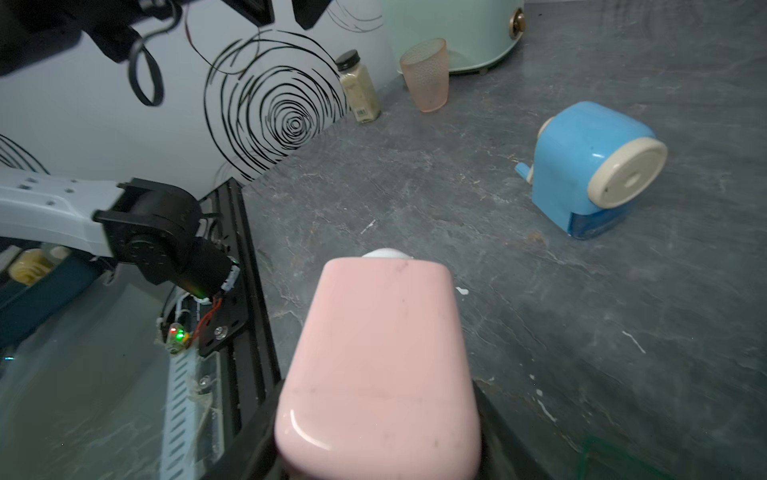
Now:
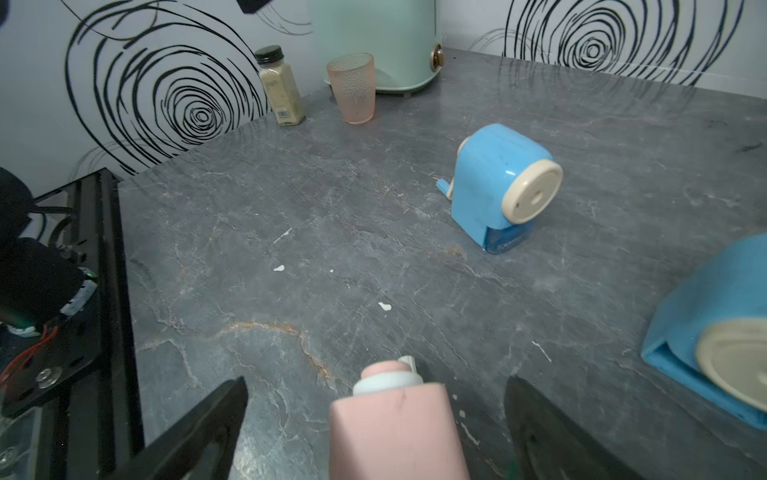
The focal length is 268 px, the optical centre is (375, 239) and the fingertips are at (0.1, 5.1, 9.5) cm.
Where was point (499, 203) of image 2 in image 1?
[584, 189]
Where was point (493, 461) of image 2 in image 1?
[570, 438]
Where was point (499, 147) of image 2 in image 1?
[585, 127]
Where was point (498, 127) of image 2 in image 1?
[587, 104]
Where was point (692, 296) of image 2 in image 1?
out of view
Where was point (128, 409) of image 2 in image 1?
[269, 359]
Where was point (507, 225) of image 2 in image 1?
[596, 210]
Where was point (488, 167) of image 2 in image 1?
[571, 151]
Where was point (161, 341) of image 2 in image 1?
[285, 312]
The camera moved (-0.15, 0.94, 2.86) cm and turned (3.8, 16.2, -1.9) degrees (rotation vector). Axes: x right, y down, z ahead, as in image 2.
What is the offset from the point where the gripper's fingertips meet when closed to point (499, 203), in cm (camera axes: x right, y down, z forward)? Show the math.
In image 1: (584, 189)
Lens distortion: small
Without the rotation = (584, 189) rotated by (-3.8, -16.2, 1.9) degrees = (482, 218)
Parallax in x = 482 - 499 = -17 px
Pixels from centre = 482 - 375 = 107 px
Depth = (focal length * move right - pixels from centre * move ahead) / parallax = (268 * (-0.15) - 107 * 2.86) / (-17) = (-40.2 - 306.02) / (-17) = -346.22 / (-17) = 20.4 cm
Right of the camera ≈ 9.4 cm
Down from the camera ≈ -2.5 cm
From the fingertips = (right, down, depth) - fingertips = (9.4, -2.5, 20.4) - (0.1, 5.1, 9.5) = (9.3, -7.6, 10.9) cm
Between the fingers? no
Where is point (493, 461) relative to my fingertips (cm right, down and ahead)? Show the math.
In image 1: (570, 438)
Lens distortion: small
Without the rotation = (570, 438) rotated by (-3.8, -16.2, 1.9) degrees = (472, 440)
Parallax in x = 472 - 493 = -21 px
Pixels from centre = 472 - 375 = 97 px
Depth = (focal length * move right - pixels from centre * move ahead) / parallax = (268 * (-0.15) - 97 * 2.86) / (-21) = (-40.2 - 277.42) / (-21) = -317.62 / (-21) = 15.1 cm
Right of the camera ≈ 6.6 cm
Down from the camera ≈ 11.7 cm
From the fingertips = (right, down, depth) - fingertips = (6.6, 11.7, 15.1) - (0.1, 5.1, 9.5) = (6.5, 6.6, 5.6) cm
Between the fingers? no
